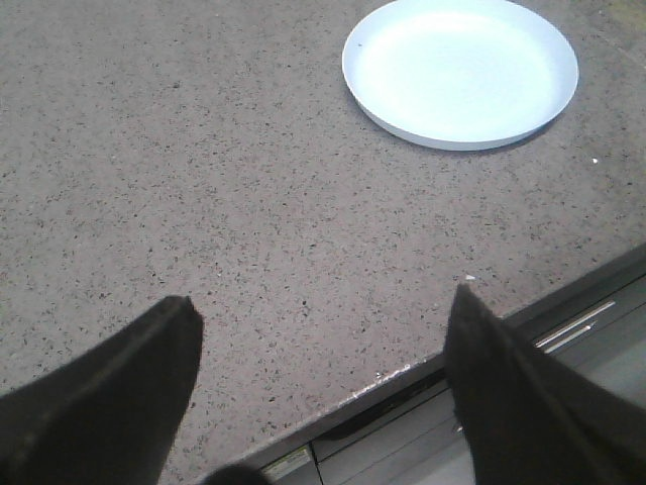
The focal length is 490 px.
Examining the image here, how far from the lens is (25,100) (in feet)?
1.389

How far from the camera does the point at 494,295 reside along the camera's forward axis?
0.301m

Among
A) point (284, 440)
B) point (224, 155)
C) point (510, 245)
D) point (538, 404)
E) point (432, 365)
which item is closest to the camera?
point (538, 404)

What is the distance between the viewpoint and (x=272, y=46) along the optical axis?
1.476 ft

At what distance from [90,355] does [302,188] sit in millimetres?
274

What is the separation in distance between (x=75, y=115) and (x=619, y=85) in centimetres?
44.1

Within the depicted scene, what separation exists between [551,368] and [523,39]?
0.409 metres

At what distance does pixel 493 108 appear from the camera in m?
0.385

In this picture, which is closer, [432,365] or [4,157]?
[432,365]

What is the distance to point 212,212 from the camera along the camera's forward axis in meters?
0.346

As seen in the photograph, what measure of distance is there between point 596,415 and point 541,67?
395 millimetres

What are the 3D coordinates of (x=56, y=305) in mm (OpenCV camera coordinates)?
(-167, 53, 311)

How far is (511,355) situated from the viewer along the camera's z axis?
87mm

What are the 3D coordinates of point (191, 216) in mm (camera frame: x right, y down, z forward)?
(-92, -2, 345)

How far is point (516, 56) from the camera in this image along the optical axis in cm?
41.9

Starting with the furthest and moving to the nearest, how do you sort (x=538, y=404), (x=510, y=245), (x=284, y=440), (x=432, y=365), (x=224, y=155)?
(x=224, y=155) → (x=510, y=245) → (x=432, y=365) → (x=284, y=440) → (x=538, y=404)

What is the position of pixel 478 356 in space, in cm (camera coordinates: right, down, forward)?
(3.1, 2.7, 9.9)

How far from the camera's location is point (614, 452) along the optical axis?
0.210 ft

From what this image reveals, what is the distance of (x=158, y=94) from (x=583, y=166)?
33.7 cm

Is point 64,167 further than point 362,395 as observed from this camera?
Yes

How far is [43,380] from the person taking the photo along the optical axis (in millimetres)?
77

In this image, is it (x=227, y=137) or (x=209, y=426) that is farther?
(x=227, y=137)

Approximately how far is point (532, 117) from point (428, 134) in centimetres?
7.9
